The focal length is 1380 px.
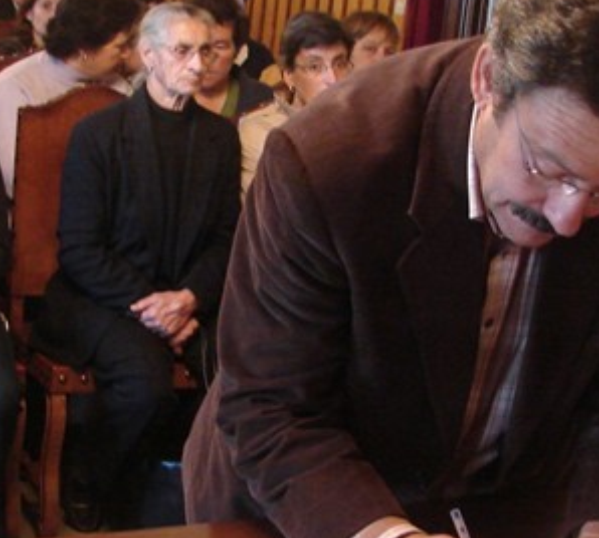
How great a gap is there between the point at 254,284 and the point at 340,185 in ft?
0.57

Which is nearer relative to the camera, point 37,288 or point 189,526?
point 189,526

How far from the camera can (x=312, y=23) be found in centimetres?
482

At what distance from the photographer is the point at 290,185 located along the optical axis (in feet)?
5.29

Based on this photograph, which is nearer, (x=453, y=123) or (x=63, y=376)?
(x=453, y=123)

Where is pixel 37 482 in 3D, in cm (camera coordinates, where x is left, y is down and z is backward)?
(74, 60, -385)

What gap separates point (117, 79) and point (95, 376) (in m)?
1.52

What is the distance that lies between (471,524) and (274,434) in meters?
0.30

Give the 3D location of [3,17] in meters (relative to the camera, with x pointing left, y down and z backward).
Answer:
(1.75, -1.49, -8.04)

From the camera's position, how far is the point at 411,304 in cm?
165

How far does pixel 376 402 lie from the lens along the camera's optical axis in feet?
5.63

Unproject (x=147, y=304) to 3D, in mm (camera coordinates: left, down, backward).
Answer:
(401, 93, -3639)

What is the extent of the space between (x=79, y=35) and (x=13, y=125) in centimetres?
40

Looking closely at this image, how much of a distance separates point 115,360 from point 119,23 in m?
1.52

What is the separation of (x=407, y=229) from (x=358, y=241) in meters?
0.06

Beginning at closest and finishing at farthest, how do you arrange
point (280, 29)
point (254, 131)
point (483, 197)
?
point (483, 197), point (254, 131), point (280, 29)

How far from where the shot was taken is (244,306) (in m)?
1.70

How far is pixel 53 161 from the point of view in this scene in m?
3.86

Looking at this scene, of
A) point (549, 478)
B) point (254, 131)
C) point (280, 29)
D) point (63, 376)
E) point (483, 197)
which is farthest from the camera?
point (280, 29)

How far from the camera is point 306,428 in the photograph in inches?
65.7

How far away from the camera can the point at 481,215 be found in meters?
1.62

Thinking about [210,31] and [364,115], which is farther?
[210,31]

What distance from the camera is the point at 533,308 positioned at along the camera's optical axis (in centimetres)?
173
